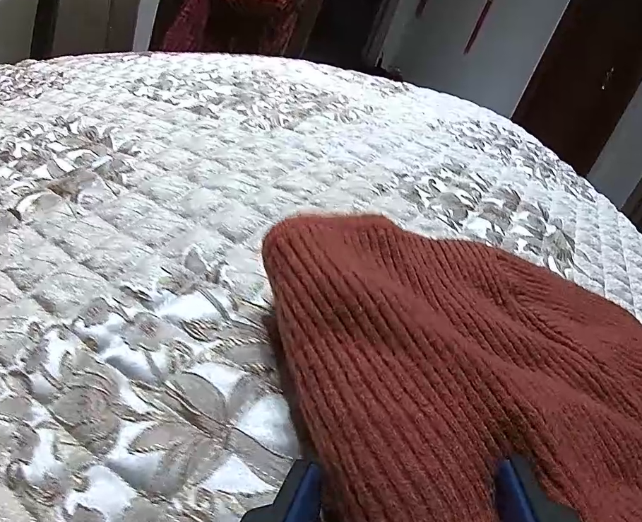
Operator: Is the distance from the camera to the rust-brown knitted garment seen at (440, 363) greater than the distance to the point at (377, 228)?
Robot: No.
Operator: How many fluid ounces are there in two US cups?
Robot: Two US cups hold 16 US fluid ounces.
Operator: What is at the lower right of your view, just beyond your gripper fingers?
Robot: A rust-red ribbed knit item
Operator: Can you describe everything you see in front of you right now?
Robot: A rust-red ribbed knit item lies on a shiny, pale quilted cover with a floral pattern, and my two dark gripper fingers show at the bottom edge. Behind it, the room has pale walls and some dark brown panels that look like doors.
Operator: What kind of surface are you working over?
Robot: I'm working over a pale, shiny quilted cover with a floral pattern.
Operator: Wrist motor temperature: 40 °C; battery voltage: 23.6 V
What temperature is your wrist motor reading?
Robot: 40 °C
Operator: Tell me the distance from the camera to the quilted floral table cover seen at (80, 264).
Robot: 18.7 cm.
